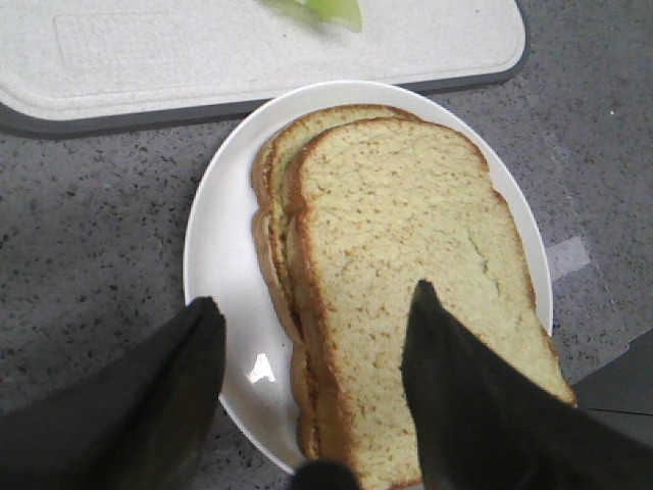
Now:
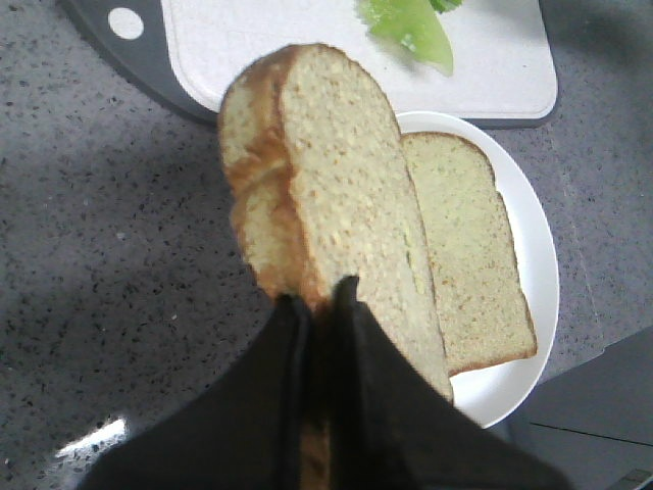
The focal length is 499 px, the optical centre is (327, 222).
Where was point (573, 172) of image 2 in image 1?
[561, 130]
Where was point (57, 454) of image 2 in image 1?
out of view
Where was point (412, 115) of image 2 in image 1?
[318, 87]
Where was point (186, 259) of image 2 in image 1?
[10, 314]
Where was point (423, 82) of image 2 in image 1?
[339, 46]
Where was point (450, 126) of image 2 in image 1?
[374, 94]
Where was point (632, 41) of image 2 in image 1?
out of view
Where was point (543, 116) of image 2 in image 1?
[510, 68]
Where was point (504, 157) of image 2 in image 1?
[455, 123]
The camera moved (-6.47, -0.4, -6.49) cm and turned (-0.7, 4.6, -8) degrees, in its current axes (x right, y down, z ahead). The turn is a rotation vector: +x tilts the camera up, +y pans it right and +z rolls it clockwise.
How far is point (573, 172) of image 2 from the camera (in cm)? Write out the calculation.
Same point in image 1: (561, 130)
Lens distortion: small
Without the rotation = (561, 130) rotated by (0.7, -4.6, 8) degrees = (525, 157)
Shift in x = 525 − 573 = -48 px
Pixels from centre = 525 − 327 = 198 px
Depth = (focal length × move right − pixels from centre × move ahead) ÷ shift = (499 × (-6.47) − 198 × (-6.49)) ÷ (-48) = (-3228.53 − (-1285.02)) ÷ (-48) = -1943.51 ÷ (-48) = 40.5 cm
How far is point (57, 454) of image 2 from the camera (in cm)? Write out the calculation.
Same point in image 1: out of view, so can't triangulate
Estimated depth ≈ 19.7 cm
